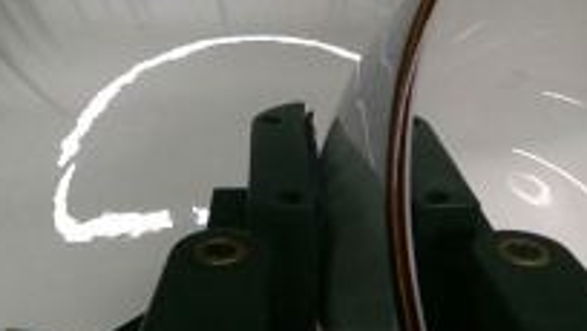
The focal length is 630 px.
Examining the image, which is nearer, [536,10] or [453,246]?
[453,246]

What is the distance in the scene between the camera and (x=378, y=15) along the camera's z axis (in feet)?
0.525

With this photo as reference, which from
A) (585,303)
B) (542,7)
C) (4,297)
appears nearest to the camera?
(585,303)

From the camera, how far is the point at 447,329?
78mm

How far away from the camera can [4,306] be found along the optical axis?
0.113m

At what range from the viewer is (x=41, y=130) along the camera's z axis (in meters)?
0.127

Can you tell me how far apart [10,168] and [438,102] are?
0.096 metres

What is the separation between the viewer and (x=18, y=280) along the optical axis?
0.379ft

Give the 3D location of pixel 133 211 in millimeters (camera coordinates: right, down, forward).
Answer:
(-33, 9, 128)

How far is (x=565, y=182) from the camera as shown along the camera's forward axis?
0.540 ft

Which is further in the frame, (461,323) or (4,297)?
(4,297)

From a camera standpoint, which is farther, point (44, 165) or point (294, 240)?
point (44, 165)

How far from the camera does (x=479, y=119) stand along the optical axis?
15.8 cm

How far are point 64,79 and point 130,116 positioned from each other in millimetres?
16

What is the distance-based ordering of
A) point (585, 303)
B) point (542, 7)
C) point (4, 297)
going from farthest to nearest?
1. point (542, 7)
2. point (4, 297)
3. point (585, 303)

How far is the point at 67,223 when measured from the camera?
0.123m

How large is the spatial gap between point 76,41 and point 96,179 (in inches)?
1.19

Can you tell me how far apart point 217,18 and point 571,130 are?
94 mm

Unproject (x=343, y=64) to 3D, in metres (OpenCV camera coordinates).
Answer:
(0.013, -0.025, 0.157)

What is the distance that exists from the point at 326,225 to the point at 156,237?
0.163ft

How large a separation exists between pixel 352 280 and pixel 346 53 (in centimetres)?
8.8

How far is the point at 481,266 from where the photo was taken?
70mm

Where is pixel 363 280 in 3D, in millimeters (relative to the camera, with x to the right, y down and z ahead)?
(9, 14, 79)
